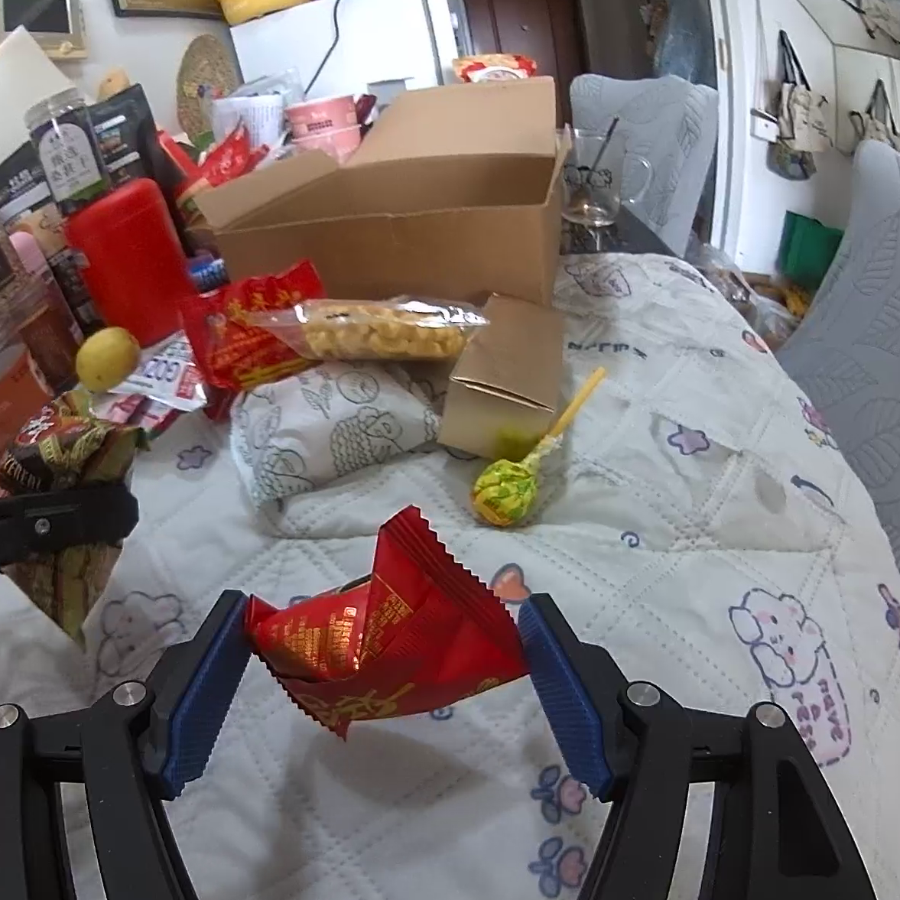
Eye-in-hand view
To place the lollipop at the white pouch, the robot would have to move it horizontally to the left in the image.
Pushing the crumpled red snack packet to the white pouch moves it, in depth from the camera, farther
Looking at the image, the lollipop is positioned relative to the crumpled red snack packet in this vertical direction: up.
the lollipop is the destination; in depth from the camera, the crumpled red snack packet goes farther
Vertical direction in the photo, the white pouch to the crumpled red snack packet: down.
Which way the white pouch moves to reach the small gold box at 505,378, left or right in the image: right.
